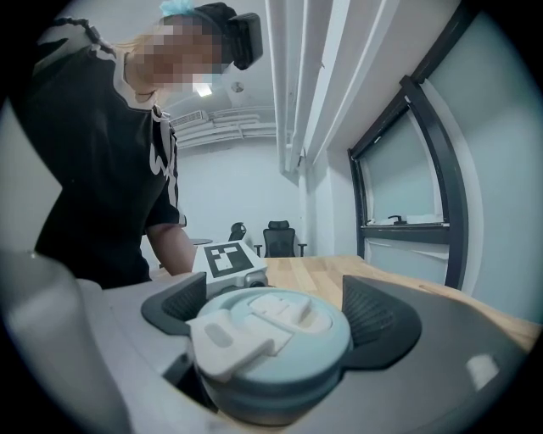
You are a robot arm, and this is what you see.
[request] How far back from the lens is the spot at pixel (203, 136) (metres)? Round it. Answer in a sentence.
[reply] The spot at pixel (203, 136) is at a depth of 2.16 m.
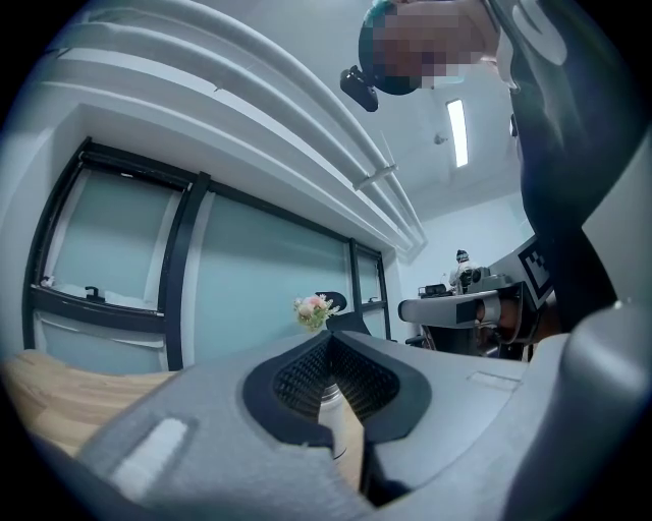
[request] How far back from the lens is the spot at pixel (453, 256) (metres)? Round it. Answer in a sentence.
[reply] The spot at pixel (453, 256) is at a depth of 2.54 m.
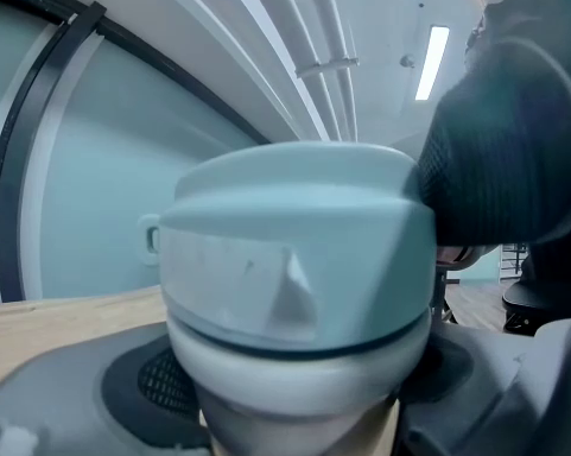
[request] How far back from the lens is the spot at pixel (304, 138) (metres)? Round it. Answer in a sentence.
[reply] The spot at pixel (304, 138) is at a depth of 1.79 m.
